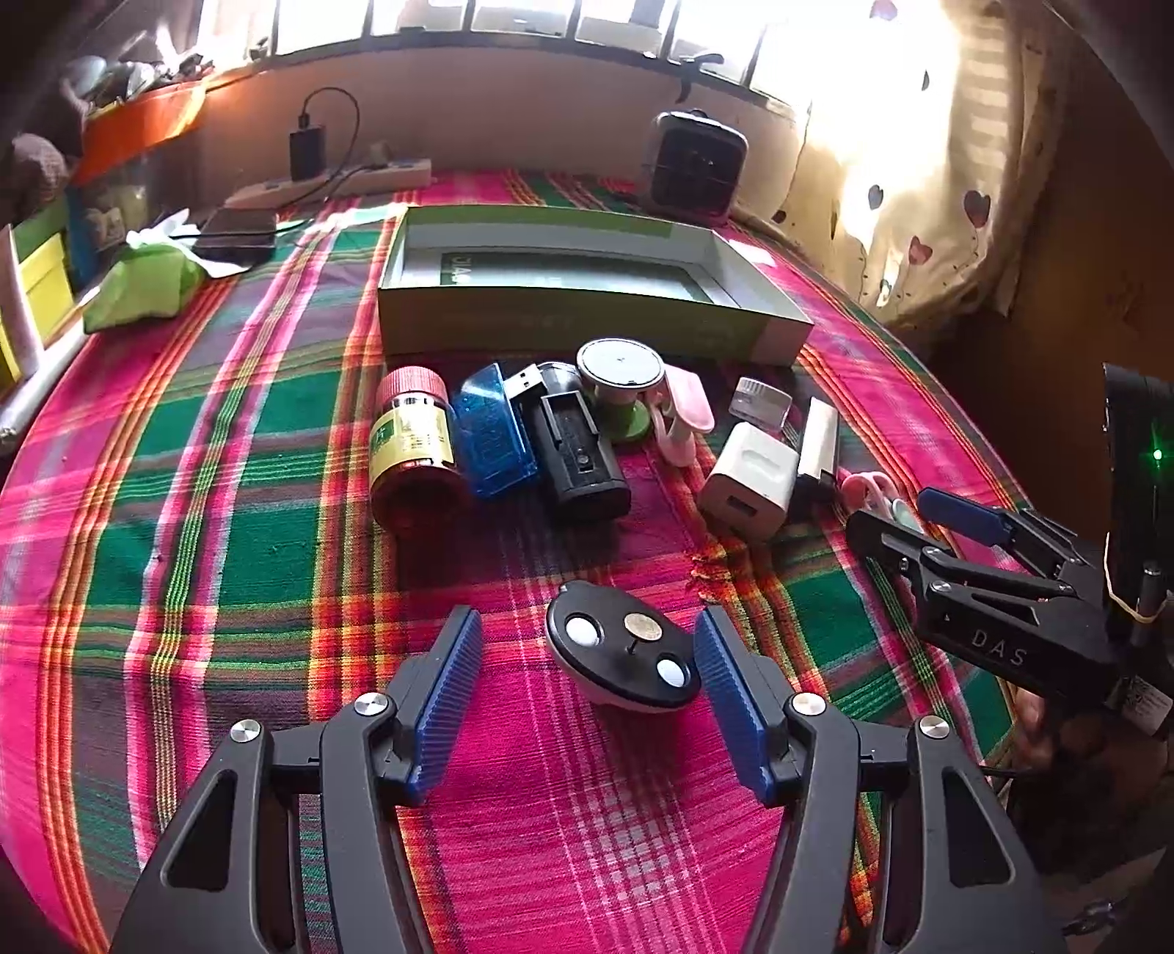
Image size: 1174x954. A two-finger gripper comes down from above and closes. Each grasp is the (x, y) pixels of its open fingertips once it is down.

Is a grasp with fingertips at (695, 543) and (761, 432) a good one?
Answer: Yes

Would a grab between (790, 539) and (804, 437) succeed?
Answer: No

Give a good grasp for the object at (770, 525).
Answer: [[715, 416], [779, 578]]

